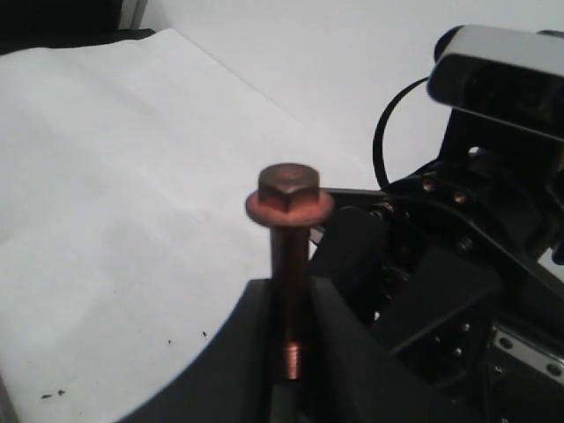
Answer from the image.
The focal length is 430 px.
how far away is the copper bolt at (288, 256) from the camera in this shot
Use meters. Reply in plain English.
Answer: The camera is separated from the copper bolt at (288, 256) by 0.098 meters.
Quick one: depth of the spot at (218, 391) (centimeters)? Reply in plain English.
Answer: The z-distance from the camera to the spot at (218, 391) is 6.8 centimeters.
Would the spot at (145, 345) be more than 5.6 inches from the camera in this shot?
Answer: Yes
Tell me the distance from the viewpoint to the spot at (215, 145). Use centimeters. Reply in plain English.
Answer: The spot at (215, 145) appears at a camera distance of 56.7 centimeters.
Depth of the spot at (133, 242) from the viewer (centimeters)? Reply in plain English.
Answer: In this image, the depth of the spot at (133, 242) is roughly 38.5 centimeters.
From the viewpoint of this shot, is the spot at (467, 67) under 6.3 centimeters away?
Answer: No
